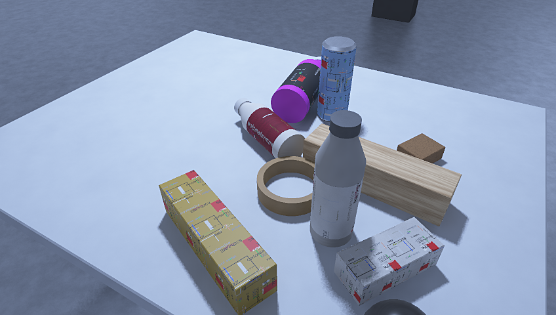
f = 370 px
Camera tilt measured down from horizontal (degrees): 39
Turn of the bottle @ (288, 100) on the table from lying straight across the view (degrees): 68
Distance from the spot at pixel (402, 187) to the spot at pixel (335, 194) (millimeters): 123
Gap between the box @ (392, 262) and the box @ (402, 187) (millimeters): 36
